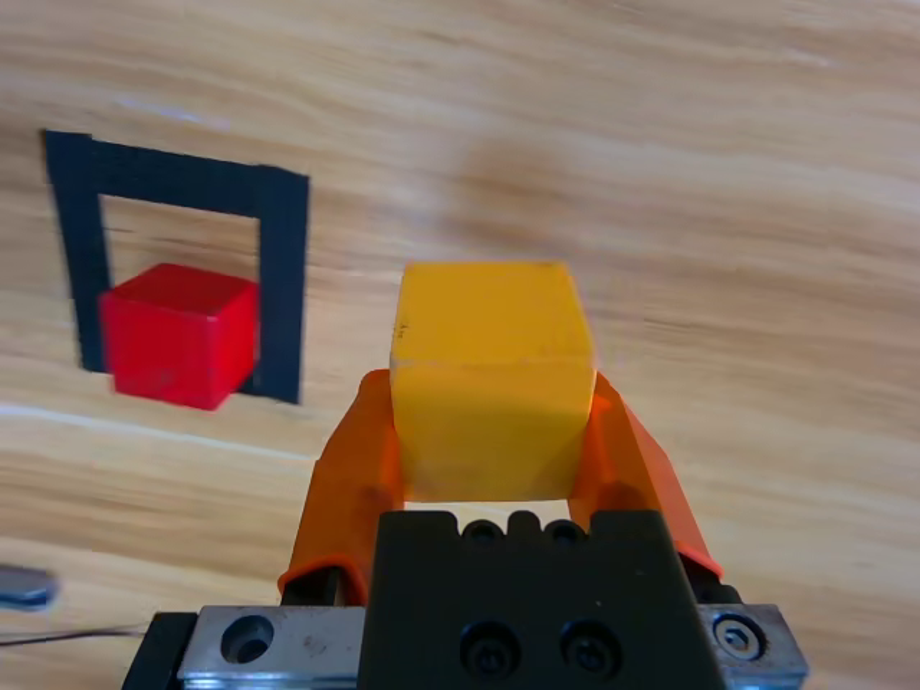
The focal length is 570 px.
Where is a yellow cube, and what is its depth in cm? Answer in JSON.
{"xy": [493, 352], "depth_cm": 11.0}
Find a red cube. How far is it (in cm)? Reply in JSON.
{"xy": [180, 324], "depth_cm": 19.5}
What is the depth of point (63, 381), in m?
0.257
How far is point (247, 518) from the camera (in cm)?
28.9
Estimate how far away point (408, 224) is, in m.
0.214
